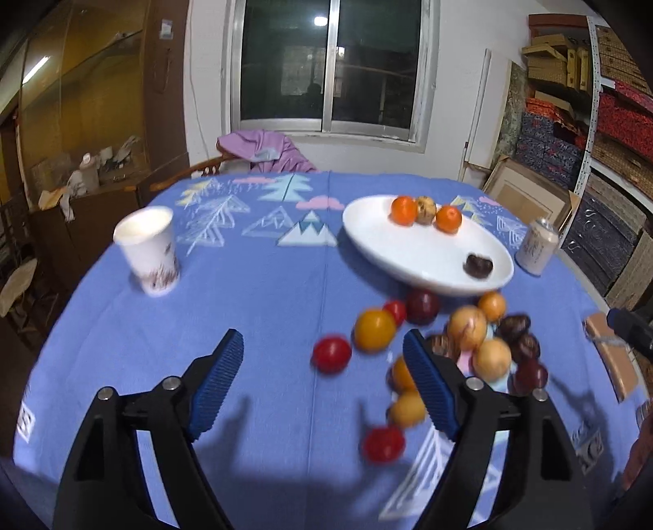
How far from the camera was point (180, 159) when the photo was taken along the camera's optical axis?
3.591ft

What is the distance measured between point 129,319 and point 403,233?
38.9 cm

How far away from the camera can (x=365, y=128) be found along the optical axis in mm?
1308

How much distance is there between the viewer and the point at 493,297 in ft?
0.777

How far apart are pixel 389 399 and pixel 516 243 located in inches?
17.44

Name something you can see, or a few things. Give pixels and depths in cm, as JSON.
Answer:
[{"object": "paper cup", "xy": [149, 248], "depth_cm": 21.2}, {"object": "red fruit", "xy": [331, 354], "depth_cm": 18.5}]

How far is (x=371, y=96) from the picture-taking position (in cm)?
120.1

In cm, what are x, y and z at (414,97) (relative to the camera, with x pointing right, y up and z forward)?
(55.8, 103.6, 118.1)

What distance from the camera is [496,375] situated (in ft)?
0.567

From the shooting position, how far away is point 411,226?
395mm

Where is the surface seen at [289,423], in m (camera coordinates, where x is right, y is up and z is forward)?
(-0.024, -0.115, 0.160)

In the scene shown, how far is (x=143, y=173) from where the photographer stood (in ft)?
2.758

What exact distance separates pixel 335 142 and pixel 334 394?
1.349 meters

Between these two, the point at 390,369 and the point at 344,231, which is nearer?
the point at 390,369

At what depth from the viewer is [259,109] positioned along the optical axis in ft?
4.045

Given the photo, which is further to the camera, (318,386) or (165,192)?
(165,192)

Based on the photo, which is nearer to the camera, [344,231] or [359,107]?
[344,231]

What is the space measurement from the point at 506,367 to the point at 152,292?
38.0 cm
